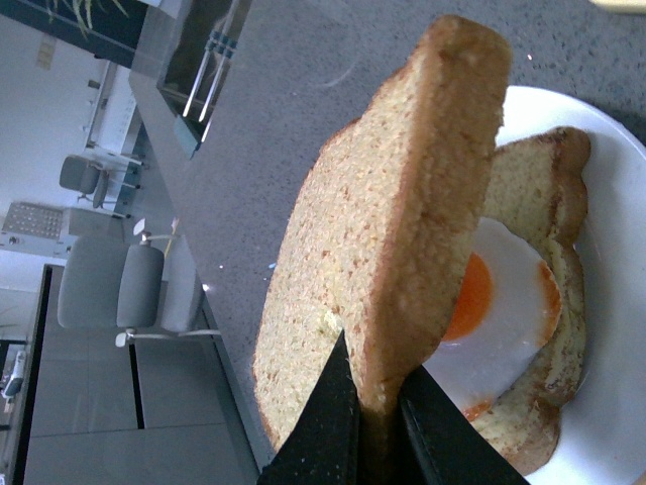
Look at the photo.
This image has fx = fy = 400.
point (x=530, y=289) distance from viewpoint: 0.14 metres
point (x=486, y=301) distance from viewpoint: 0.15 metres
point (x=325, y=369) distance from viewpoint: 0.08 metres
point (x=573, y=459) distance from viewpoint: 0.15 metres
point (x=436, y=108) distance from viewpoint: 0.07 metres
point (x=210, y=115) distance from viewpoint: 0.68 metres
